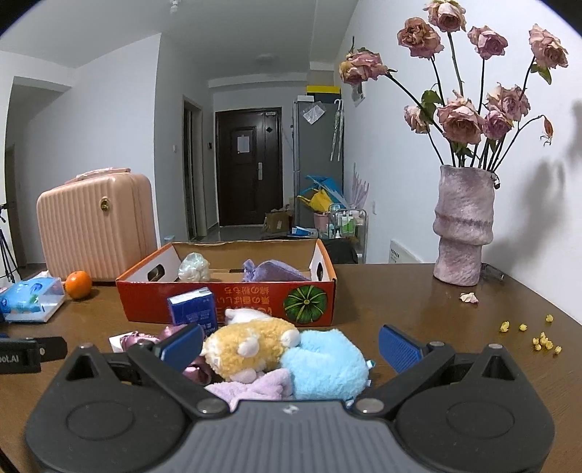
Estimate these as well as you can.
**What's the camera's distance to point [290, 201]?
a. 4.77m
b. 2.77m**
a

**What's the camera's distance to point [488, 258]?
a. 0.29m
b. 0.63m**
b

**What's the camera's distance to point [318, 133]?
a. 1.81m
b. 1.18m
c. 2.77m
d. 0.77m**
c

